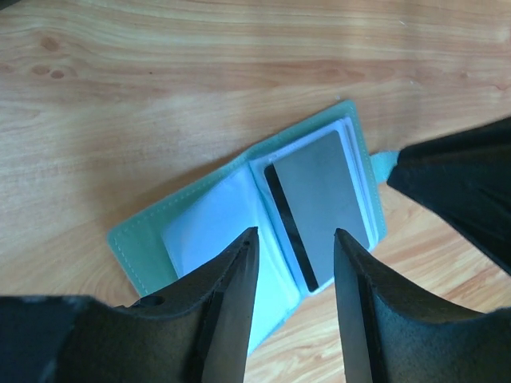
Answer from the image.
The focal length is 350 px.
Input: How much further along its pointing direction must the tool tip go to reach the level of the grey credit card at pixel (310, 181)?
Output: 2.0 inches
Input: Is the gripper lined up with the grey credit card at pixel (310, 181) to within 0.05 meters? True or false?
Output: true
